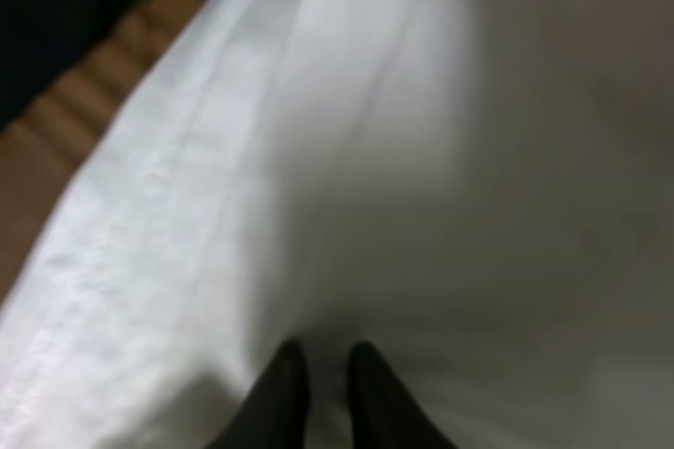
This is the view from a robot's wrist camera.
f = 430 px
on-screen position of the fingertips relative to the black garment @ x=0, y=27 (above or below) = Below
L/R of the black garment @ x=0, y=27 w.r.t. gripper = Left
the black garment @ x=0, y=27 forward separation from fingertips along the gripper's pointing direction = 3 cm
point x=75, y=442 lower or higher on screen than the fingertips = Lower
